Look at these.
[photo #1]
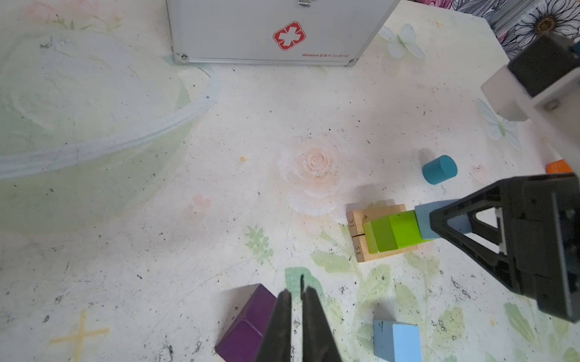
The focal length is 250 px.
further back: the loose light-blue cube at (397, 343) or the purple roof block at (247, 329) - the loose light-blue cube
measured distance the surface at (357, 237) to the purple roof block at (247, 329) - 0.14 m
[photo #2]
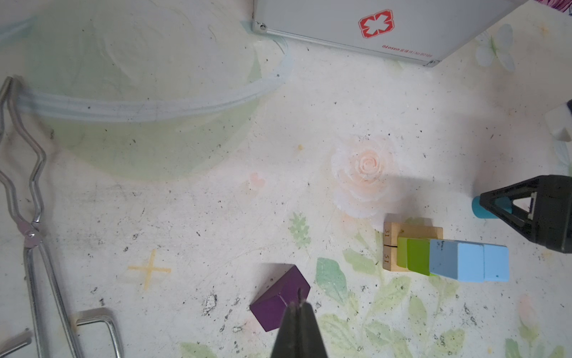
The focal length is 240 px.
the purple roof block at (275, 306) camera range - 0.22 m
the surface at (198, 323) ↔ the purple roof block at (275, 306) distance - 0.07 m
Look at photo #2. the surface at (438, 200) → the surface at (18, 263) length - 0.42 m
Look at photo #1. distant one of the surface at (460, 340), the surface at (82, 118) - the surface at (460, 340)
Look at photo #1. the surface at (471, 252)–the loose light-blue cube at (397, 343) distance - 0.10 m
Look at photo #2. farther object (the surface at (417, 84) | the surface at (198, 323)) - the surface at (417, 84)
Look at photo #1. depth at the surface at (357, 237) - 0.28 m
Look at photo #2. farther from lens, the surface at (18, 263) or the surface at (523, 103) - the surface at (523, 103)
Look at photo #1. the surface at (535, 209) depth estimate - 0.13 m
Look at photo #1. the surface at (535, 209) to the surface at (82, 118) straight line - 0.34 m
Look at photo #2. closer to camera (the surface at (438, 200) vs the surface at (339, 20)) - the surface at (339, 20)
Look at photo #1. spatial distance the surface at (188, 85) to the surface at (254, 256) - 0.19 m
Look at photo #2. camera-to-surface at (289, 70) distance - 0.27 m
